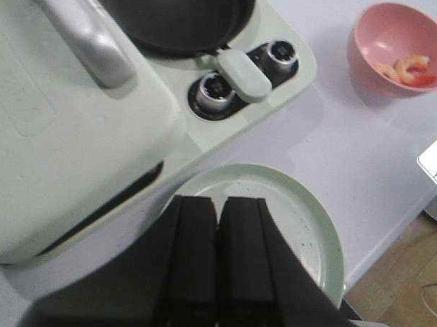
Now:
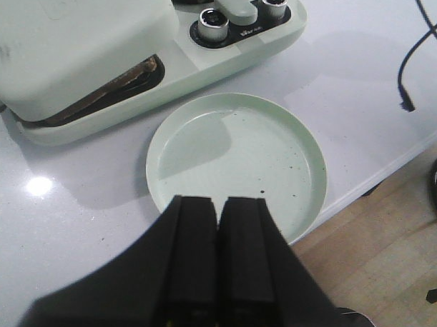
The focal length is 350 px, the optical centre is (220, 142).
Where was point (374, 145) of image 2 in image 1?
[381, 206]
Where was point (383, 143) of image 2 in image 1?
[390, 204]
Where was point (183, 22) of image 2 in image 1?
[177, 85]
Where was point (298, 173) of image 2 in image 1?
[310, 252]
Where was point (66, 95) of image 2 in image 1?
[58, 233]
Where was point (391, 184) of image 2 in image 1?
hidden
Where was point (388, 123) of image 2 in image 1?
[393, 179]
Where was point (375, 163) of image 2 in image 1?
[383, 229]
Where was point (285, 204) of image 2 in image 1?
hidden
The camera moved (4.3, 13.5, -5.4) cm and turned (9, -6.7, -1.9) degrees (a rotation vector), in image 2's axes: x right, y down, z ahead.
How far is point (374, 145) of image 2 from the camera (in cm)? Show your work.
Match in image 1: (381, 206)
Lens distortion: small
With the camera's turn undone = (381, 206) rotated by (-9, 6.7, 1.9) degrees = (439, 278)
Disparity in y = 278 − 145 = 133 px
Pixels from centre = 278 − 142 = 136 px
Depth = (focal length × move down − pixels from centre × move ahead) / disparity = (350 × 13.5 − 136 × (-5.4)) / 133 = (4725 − (-734.4)) / 133 = 5459.4 / 133 = 41.0 cm
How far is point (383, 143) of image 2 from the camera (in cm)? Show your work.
Match in image 1: (390, 204)
Lens distortion: small
With the camera's turn undone = (390, 204) rotated by (-9, 6.7, 1.9) degrees = (450, 277)
Disparity in y = 277 − 143 = 134 px
Pixels from centre = 277 − 142 = 135 px
Depth = (focal length × move down − pixels from centre × move ahead) / disparity = (350 × 13.5 − 135 × (-5.4)) / 134 = (4725 − (-729)) / 134 = 5454 / 134 = 40.7 cm
